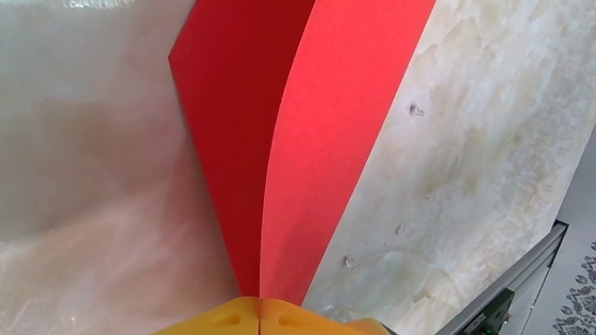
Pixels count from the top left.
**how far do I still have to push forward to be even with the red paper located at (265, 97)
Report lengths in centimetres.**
2.0cm

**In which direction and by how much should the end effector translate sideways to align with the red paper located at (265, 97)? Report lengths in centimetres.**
0.1cm right

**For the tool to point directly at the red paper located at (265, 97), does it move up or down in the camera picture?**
up

